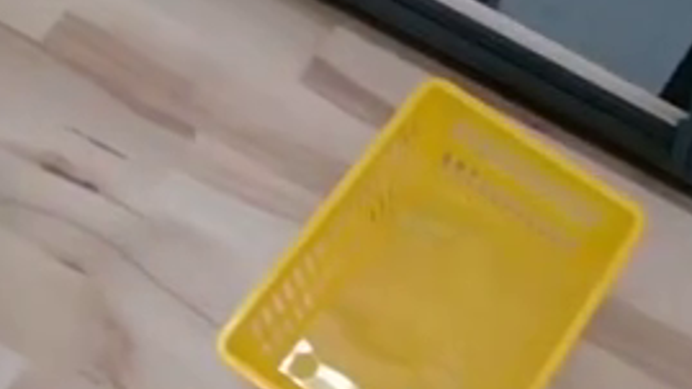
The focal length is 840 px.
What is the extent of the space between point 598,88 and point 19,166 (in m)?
0.285

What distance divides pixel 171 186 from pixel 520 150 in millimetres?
167

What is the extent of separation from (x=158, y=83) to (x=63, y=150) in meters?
0.056

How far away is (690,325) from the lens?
1.260ft

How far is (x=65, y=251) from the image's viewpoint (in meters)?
0.398

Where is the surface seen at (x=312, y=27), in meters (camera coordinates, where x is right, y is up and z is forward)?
(-0.015, 0.085, 0.454)

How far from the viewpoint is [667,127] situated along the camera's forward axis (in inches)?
16.26

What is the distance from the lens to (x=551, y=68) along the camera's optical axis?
42.8 cm

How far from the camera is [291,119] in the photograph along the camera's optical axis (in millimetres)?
430

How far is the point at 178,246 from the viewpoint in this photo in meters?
0.400

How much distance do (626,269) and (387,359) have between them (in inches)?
5.01

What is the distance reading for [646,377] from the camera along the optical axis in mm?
373

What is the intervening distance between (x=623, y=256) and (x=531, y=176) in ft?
0.187

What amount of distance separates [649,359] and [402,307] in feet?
0.396

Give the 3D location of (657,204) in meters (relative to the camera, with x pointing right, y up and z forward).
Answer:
(0.159, -0.005, 0.412)

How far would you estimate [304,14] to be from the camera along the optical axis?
458mm

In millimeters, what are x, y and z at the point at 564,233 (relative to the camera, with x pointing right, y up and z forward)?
(103, -18, 382)

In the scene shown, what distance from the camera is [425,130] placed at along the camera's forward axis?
0.387m
